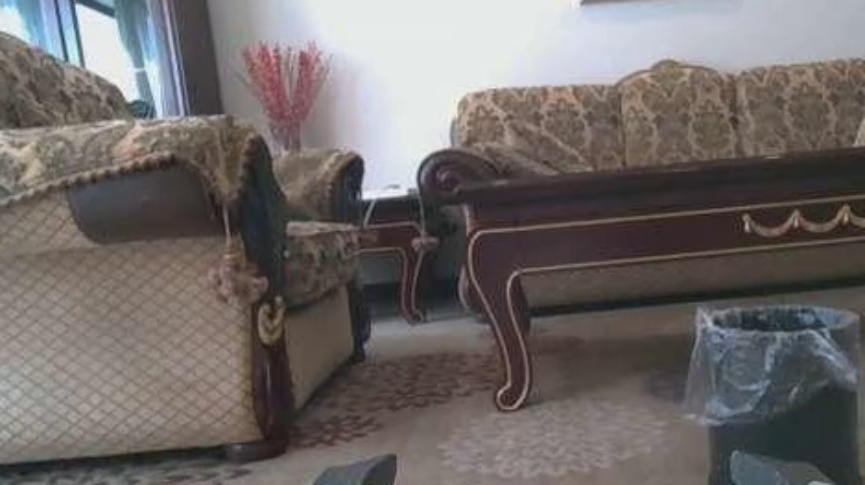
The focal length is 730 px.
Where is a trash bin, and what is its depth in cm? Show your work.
Pixel: (773, 369)
Endpoints: (686, 406), (856, 404)
Apparent size = sqrt((856 - 686)^2 + (406 - 404)^2) = 170 px
Real size: about 23.2 cm
Distance = focal length * real size / apparent size = 730 * 23.2 / 170 = 99.6 cm
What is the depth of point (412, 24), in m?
3.489
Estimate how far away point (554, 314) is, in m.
2.809
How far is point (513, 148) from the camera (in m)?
2.804
